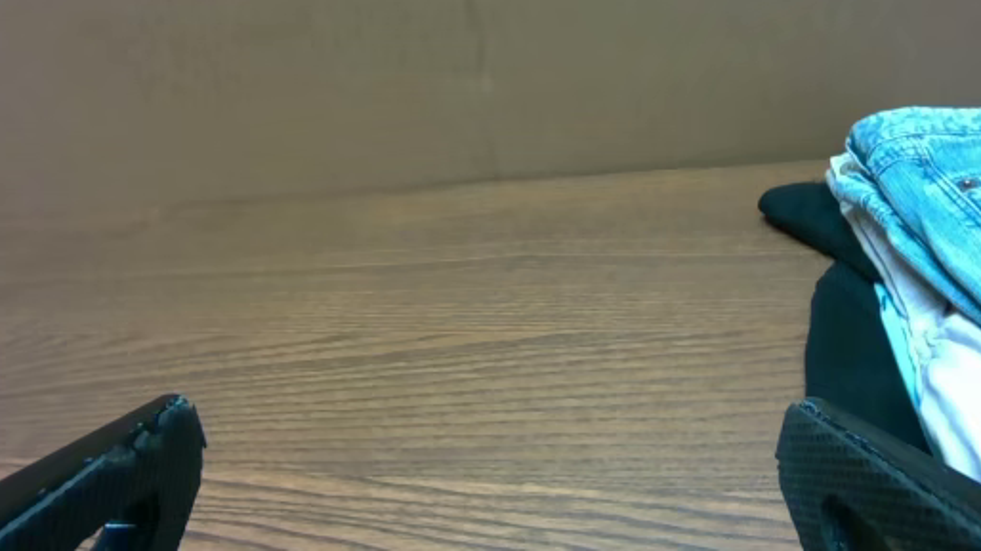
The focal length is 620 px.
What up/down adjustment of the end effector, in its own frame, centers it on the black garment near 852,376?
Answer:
down 145 millimeters
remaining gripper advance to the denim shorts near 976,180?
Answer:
261 millimeters
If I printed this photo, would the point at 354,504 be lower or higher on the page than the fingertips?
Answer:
lower
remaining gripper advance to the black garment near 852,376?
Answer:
186 millimeters
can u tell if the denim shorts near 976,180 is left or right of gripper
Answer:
right
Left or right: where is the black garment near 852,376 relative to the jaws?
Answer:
right
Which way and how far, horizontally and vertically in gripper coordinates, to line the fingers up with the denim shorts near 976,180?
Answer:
right 282 millimeters / down 64 millimeters
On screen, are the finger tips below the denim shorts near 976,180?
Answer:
yes
